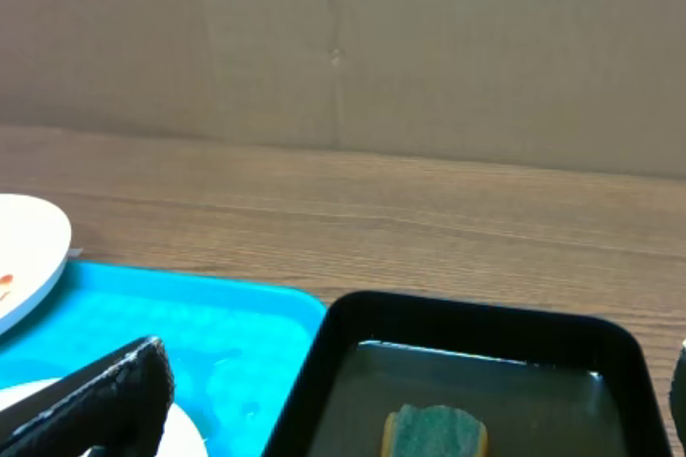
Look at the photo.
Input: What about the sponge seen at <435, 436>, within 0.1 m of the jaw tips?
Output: no
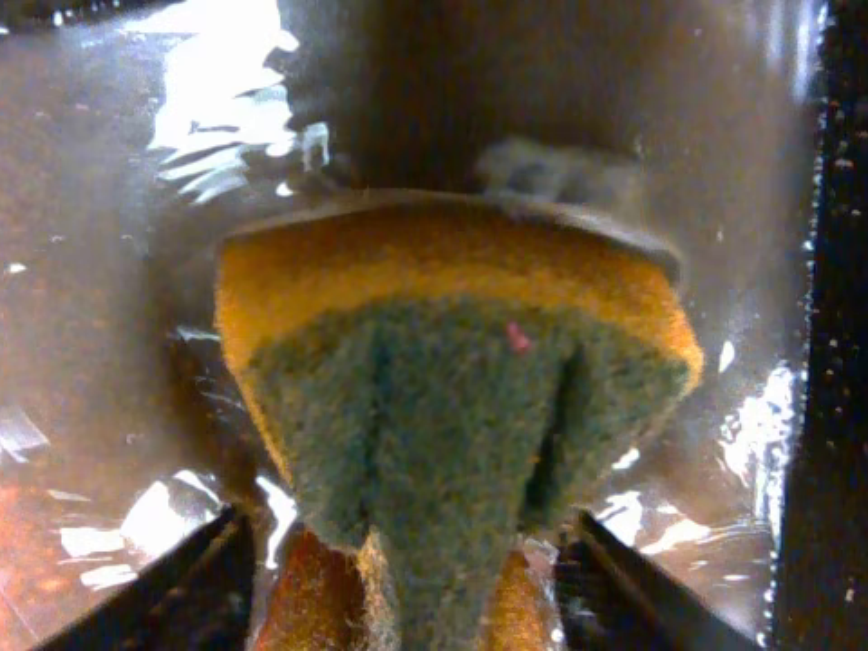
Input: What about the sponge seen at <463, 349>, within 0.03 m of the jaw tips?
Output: no
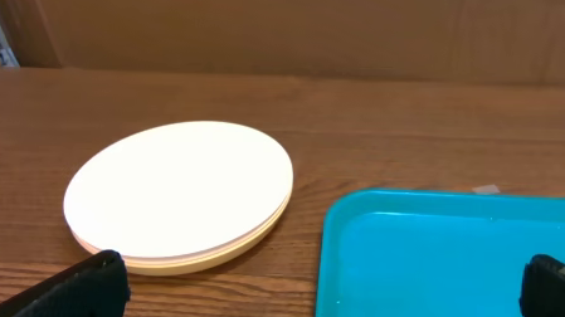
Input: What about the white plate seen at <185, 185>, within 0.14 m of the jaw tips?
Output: no
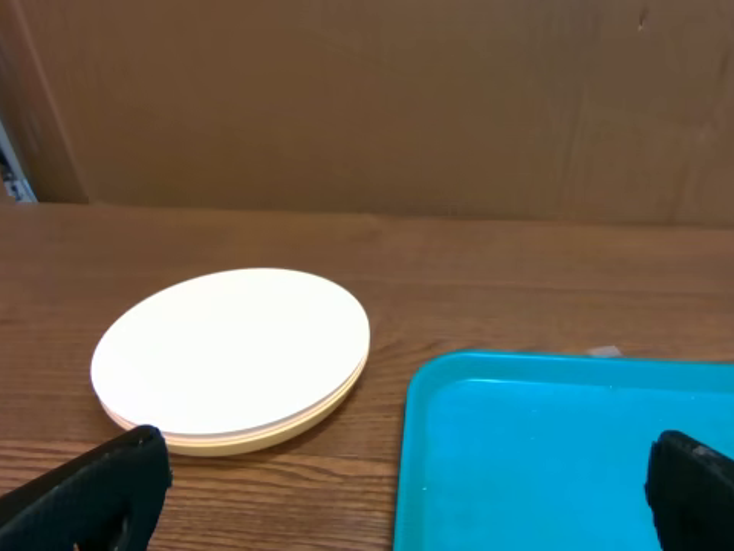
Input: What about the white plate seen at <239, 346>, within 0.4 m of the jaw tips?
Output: yes
